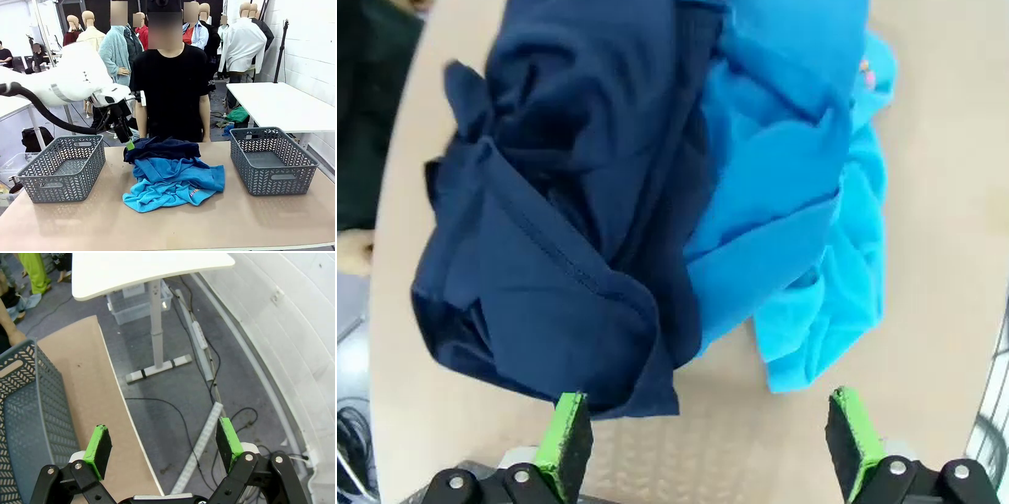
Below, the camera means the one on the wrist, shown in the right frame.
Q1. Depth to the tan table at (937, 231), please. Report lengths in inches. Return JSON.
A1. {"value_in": 12.8}

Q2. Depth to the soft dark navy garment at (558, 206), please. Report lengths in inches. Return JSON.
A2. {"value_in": 7.9}

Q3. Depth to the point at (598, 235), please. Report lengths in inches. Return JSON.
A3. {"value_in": 7.8}

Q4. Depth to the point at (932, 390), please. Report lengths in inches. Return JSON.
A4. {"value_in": 12.9}

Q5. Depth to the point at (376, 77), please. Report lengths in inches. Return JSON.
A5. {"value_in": 17.3}

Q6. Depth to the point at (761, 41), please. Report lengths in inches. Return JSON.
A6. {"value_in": 9.3}

